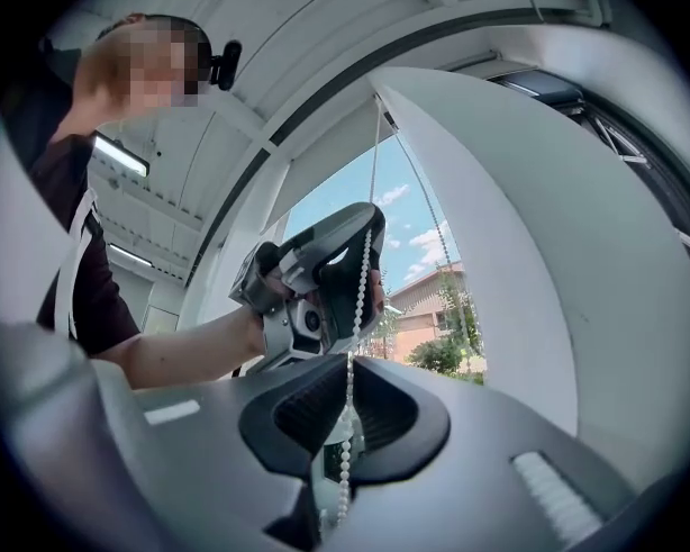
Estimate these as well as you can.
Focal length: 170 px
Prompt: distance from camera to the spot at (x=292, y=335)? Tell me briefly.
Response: The spot at (x=292, y=335) is at a depth of 127mm.

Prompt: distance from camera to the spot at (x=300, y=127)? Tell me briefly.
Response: The spot at (x=300, y=127) is at a depth of 959mm.

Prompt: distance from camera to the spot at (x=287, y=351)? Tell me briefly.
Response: The spot at (x=287, y=351) is at a depth of 122mm.

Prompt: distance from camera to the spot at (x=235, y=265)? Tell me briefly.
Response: The spot at (x=235, y=265) is at a depth of 680mm.

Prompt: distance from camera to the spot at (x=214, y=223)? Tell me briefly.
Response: The spot at (x=214, y=223) is at a depth of 1916mm.

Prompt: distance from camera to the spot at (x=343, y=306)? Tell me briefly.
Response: The spot at (x=343, y=306) is at a depth of 166mm.

